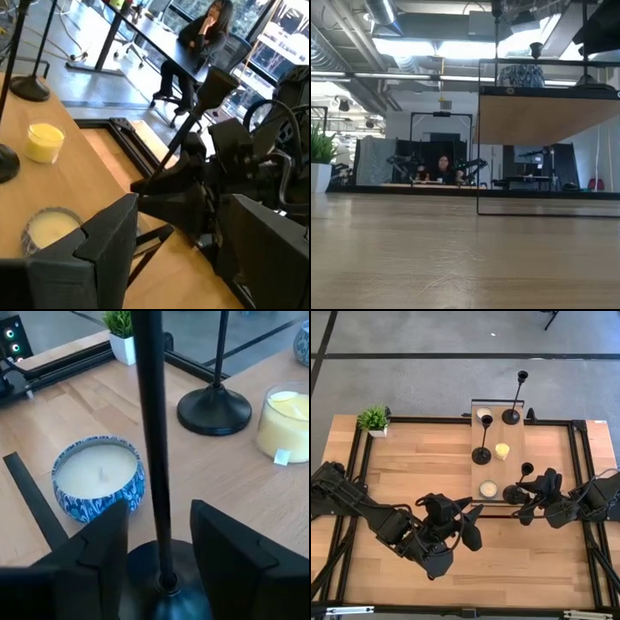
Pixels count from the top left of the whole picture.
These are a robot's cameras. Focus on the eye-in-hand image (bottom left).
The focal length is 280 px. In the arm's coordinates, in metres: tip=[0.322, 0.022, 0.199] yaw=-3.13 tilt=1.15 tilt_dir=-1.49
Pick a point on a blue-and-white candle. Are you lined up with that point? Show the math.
Blue-and-white candle: at (99, 474)
Where the gripper would land if lowered vertically: (169, 569)
Gap right in the image ~ -0.040 m
Gap up in the image ~ 0.059 m
Image right, in the arm's axes = (cos(yaw), sin(yaw)) = (cos(-3.13), sin(-3.13)) = (-1.000, -0.012)
Image up, in the arm's axes = (-sin(yaw), cos(yaw)) = (0.012, -1.000)
Move = gap right * image right + gap up * image up = -0.040 * (-1.000, -0.012) + 0.059 * (0.012, -1.000) = (0.041, -0.059) m
Goal = tip + move = (0.322, 0.022) + (0.041, -0.059) = (0.363, -0.037) m
Length of the move = sqrt(0.041**2 + (-0.059)**2) = 0.072 m
Lined up (within 0.02 m)? 0.072 >= 0.02, so no
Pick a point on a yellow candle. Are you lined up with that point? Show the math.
Yellow candle: at (296, 419)
Where the gripper would land if lowered vertically: (169, 569)
Gap right in the image ~ 0.094 m
Gap up in the image ~ 0.091 m
Image right, in the arm's axes = (cos(yaw), sin(yaw)) = (cos(-3.13), sin(-3.13)) = (-1.000, -0.012)
Image up, in the arm's axes = (-sin(yaw), cos(yaw)) = (0.012, -1.000)
Move = gap right * image right + gap up * image up = 0.094 * (-1.000, -0.012) + 0.091 * (0.012, -1.000) = (-0.093, -0.092) m
Goal = tip + move = (0.322, 0.022) + (-0.093, -0.092) = (0.229, -0.070) m
Length of the move = sqrt((-0.093)**2 + (-0.092)**2) = 0.131 m
Lined up (within 0.02 m)? 0.131 >= 0.02, so no
